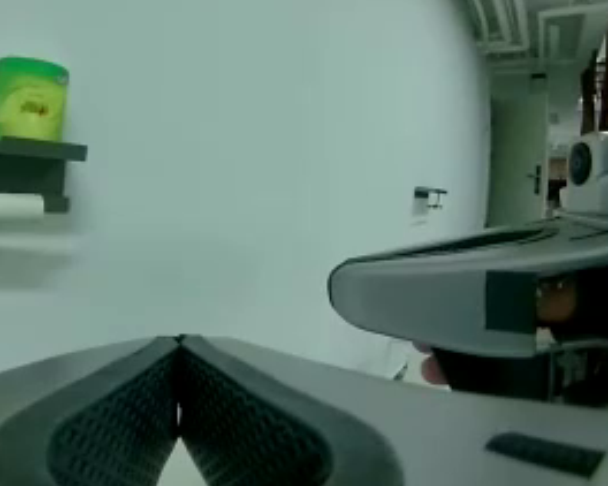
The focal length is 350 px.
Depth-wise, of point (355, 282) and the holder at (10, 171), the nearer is point (355, 282).
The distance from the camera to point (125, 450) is 3.0 inches.
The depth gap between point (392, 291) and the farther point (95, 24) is 9.9 inches.
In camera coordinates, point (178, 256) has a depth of 23.7 inches.
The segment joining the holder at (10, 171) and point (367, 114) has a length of 40.0 inches.
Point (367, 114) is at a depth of 43.2 inches.
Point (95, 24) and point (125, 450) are 21.0 inches apart.
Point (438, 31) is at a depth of 67.3 inches.
